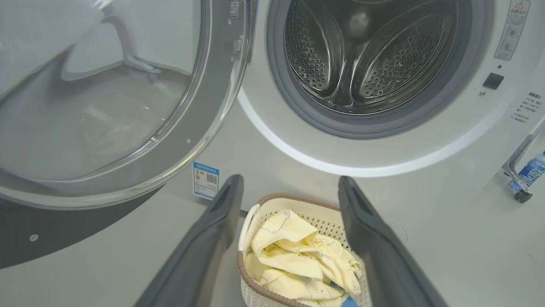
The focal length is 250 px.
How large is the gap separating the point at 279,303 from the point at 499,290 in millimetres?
636

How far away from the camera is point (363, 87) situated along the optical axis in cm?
44.8

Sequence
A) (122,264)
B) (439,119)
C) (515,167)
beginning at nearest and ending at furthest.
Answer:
(439,119)
(122,264)
(515,167)

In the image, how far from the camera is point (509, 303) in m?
0.572

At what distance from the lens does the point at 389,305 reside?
60 millimetres

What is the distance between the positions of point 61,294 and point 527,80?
2.743 ft

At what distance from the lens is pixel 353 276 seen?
516 mm

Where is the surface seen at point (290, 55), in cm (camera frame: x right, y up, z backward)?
(3.1, 16.9, -42.2)

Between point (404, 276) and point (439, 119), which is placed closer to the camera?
point (404, 276)

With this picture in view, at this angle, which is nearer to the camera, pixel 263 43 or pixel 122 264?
pixel 263 43

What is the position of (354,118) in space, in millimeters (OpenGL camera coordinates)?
(156, 66, -463)

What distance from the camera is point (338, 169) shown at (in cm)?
50.7

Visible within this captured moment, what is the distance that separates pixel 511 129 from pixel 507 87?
0.228ft

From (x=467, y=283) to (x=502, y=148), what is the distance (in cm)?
42.1

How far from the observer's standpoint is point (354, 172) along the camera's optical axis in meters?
0.499

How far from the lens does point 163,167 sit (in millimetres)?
255

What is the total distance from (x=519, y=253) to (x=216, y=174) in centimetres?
94.9

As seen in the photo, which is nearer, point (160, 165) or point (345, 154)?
point (160, 165)

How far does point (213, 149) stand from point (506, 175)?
1.359 metres

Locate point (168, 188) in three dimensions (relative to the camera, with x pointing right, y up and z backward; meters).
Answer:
(-0.278, -0.093, -0.686)

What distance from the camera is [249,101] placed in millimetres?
480

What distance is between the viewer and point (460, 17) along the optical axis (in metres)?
0.325

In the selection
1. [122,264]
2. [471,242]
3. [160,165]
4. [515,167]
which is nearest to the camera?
[160,165]
